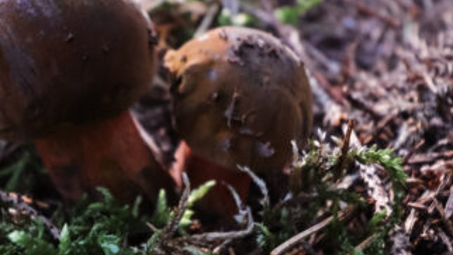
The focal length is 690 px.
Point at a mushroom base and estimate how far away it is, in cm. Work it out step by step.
Location: (104, 159)
Edges: (35, 148), (169, 173)
Apparent span = sqrt((169 - 35)**2 + (173 - 148)**2) = 136 px
Physical span ~ 3.2 cm
Depth = focal length * physical span / apparent span = 690 * 3.2 / 136 = 16.2 cm
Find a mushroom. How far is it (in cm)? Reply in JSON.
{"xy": [59, 72], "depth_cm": 14.2}
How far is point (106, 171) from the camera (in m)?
0.163
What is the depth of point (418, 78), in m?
0.183
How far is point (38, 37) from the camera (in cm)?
14.1
